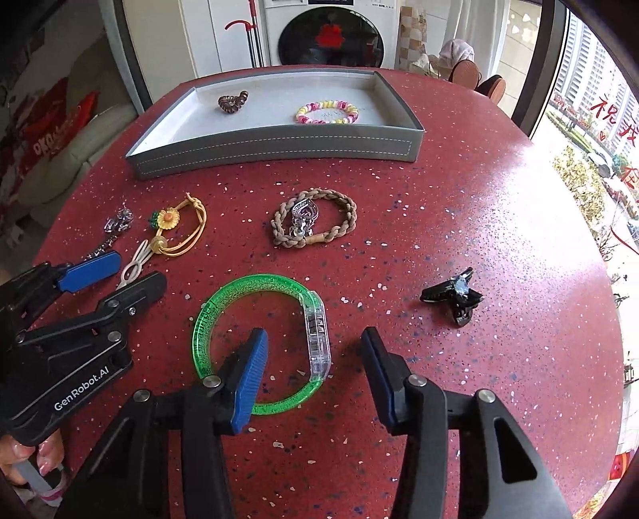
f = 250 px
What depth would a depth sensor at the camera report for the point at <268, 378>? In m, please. 0.120 m.
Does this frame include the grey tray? Yes.
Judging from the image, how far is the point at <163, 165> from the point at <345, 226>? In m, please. 0.190 m.
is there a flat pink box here No.
